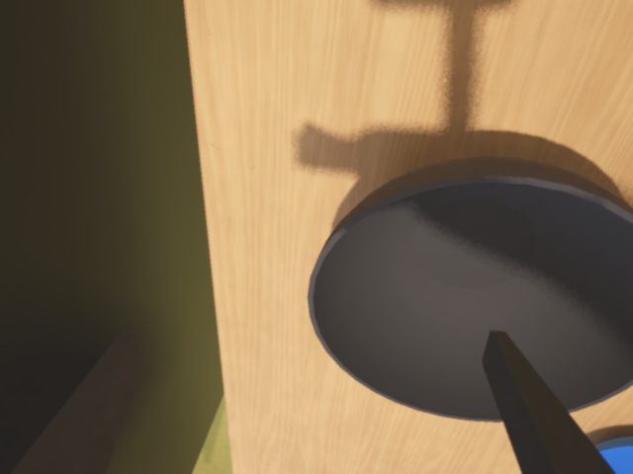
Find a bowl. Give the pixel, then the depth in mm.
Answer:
(477, 278), 302 mm

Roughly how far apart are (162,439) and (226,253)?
114.9 centimetres

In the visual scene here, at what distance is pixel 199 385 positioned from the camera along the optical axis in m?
1.531

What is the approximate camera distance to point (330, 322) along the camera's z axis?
283 millimetres

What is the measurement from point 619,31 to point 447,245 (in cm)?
13.6

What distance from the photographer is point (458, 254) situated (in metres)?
0.293

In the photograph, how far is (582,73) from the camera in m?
0.219

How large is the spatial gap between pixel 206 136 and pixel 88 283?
2.072 ft

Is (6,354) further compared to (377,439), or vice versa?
(6,354)

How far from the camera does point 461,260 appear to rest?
0.970 ft

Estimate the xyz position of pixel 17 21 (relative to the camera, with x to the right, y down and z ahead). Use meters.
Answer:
(-0.350, -0.253, 0.564)

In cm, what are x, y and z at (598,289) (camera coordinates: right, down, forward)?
(15.5, 2.9, 26.5)

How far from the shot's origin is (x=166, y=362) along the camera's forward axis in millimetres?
1222

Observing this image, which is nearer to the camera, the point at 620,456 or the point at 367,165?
the point at 367,165

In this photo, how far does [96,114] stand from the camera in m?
0.746

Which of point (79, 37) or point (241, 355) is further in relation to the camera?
point (79, 37)

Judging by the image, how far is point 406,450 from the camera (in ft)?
1.498

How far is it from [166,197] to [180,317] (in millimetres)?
367
